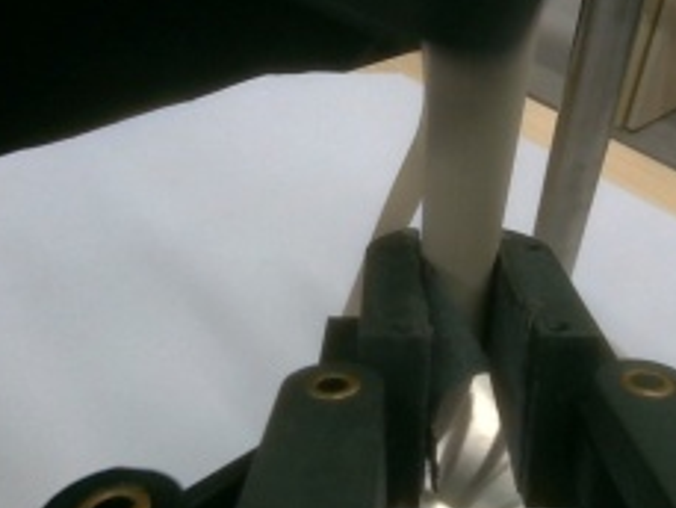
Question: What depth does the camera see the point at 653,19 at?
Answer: 1546mm

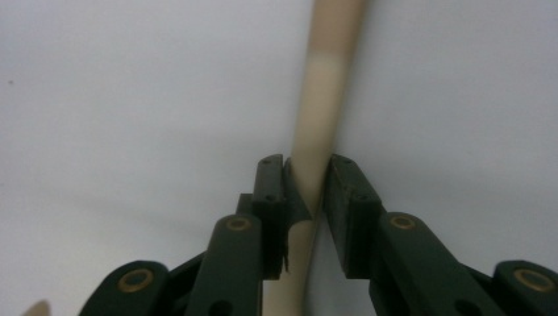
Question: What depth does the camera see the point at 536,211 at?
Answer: 110mm

